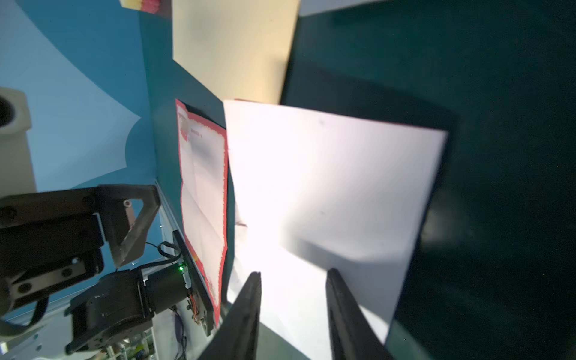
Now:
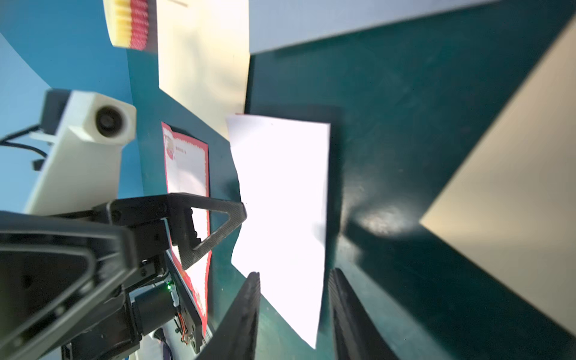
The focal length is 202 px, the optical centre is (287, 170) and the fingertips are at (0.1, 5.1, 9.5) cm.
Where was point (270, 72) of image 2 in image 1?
[326, 42]
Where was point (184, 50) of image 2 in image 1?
[202, 14]
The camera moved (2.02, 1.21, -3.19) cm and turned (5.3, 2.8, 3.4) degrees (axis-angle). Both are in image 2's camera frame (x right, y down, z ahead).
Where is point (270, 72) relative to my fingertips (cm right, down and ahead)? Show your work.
In image 1: (326, 42)
Lens distortion: small
Corrected for the turn = (326, 42) rotated by (-5.3, -2.8, -3.4) degrees = (307, 66)
Disparity in x = 307 - 270 = 37 px
Pixels from centre = 307 - 287 = 20 px
Depth = (focal length × move right - pixels from centre × move ahead) / disparity = (202 × 2.02 - 20 × (-3.19)) / 37 = (408.04 - (-63.8)) / 37 = 471.84 / 37 = 12.8 cm
Right of the camera ≈ -1.1 cm
Down from the camera ≈ -5.8 cm
From the fingertips = (right, down, depth) - fingertips = (-1.1, -5.8, 12.8) - (0.1, 5.1, 9.5) = (-1.2, -10.9, 3.3) cm
Between the fingers? no
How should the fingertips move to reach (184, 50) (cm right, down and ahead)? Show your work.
In image 1: (202, 14)
Lens distortion: small
Corrected for the turn = (202, 14) rotated by (-5.3, -2.8, -3.4) degrees = (188, 44)
Disparity in y = 44 - 50 = -6 px, too small to triangulate
Estimated depth ≈ 21.4 cm
Right of the camera ≈ -11.0 cm
Down from the camera ≈ -11.7 cm
From the fingertips = (right, down, depth) - fingertips = (-11.0, -11.7, 21.4) - (0.1, 5.1, 9.5) = (-11.1, -16.8, 11.9) cm
Between the fingers? no
